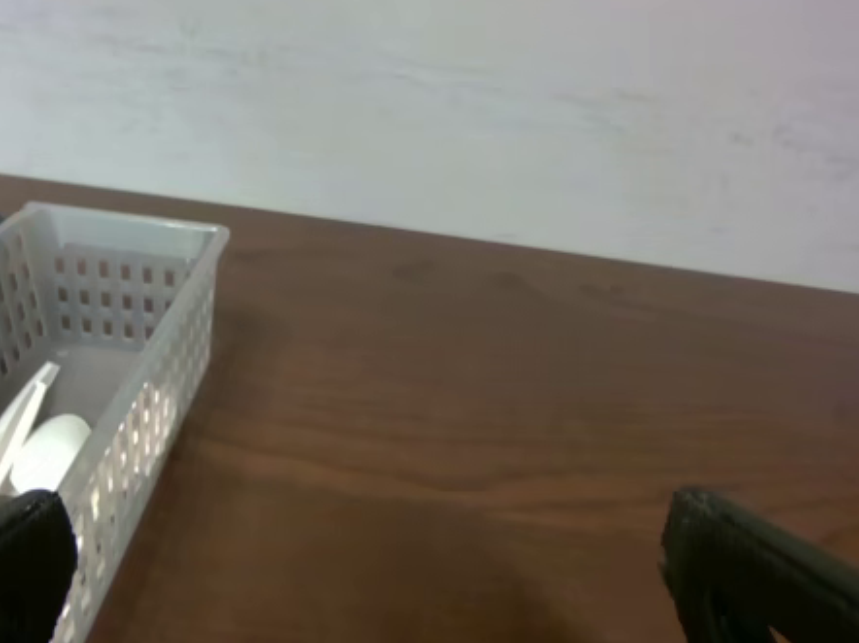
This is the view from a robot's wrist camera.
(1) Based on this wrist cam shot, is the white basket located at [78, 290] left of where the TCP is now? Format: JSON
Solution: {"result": true}
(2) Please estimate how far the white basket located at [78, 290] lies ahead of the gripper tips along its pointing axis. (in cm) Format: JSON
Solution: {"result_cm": 28.1}
